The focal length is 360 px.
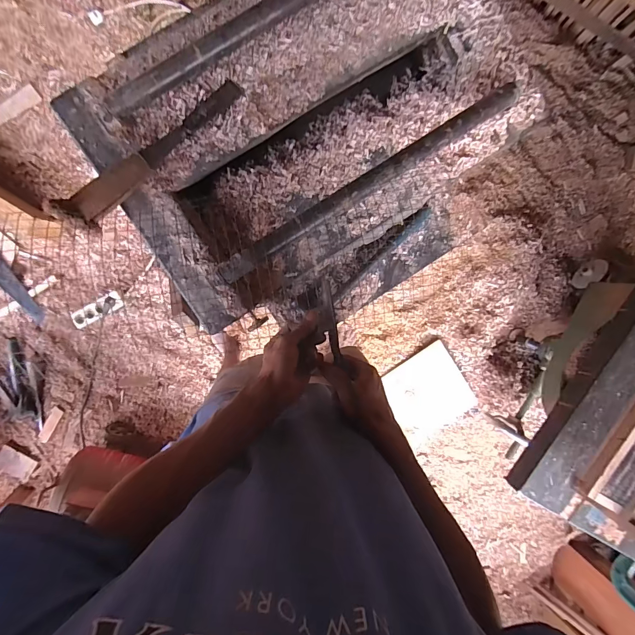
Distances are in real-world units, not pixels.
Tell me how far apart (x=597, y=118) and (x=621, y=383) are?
1.148 meters

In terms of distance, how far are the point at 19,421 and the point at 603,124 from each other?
2448 mm

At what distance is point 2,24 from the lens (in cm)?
117.0

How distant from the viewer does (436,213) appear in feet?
2.412

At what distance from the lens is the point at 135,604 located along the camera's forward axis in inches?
8.24

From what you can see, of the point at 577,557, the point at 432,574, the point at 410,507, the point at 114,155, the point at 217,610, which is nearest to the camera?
the point at 217,610

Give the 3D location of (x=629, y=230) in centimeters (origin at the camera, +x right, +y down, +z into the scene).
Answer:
(124.8, -34.7, 141.9)

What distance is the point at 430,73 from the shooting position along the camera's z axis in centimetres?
60.5

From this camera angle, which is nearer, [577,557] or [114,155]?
[114,155]

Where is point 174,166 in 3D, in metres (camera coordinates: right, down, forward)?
(-0.210, -0.223, 0.524)

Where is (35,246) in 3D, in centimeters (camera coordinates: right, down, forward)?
(-98.8, -25.1, 124.6)

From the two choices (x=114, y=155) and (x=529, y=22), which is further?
(x=529, y=22)

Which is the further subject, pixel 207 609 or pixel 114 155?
pixel 114 155

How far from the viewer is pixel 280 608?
21.1 cm

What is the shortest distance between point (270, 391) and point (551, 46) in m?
1.527

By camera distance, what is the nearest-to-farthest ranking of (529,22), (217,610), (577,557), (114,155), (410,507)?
(217,610) < (410,507) < (114,155) < (529,22) < (577,557)

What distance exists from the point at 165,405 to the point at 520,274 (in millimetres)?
1371

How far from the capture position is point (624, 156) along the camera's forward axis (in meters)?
1.353

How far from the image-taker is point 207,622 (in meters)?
0.199

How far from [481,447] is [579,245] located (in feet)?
2.934

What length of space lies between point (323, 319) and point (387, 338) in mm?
632

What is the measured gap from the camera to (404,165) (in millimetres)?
516

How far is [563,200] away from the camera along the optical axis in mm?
1334
